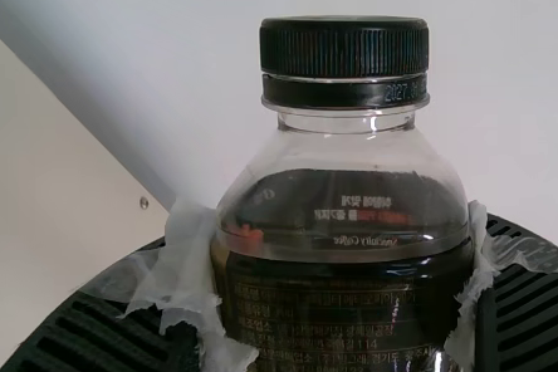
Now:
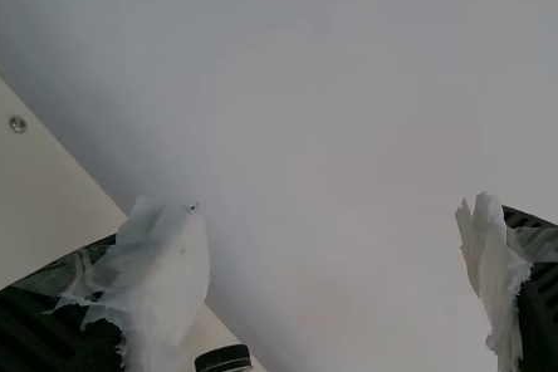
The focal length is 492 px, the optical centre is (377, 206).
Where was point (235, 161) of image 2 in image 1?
out of view
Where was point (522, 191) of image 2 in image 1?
out of view
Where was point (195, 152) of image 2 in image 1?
out of view
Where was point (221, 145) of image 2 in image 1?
out of view
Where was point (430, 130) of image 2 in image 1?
out of view
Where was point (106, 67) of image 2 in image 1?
out of view
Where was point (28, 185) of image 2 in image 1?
out of view
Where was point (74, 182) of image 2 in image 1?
out of view
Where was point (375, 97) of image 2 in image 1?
out of view
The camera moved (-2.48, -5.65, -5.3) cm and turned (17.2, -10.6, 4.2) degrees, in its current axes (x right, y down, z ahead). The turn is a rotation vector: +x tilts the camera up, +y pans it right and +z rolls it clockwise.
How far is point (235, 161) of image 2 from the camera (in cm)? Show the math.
Match in image 1: out of view, so can't triangulate
Estimated depth ~ 48.5 cm
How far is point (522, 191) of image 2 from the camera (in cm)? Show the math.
Match in image 1: out of view, so can't triangulate
Estimated depth ~ 48.9 cm
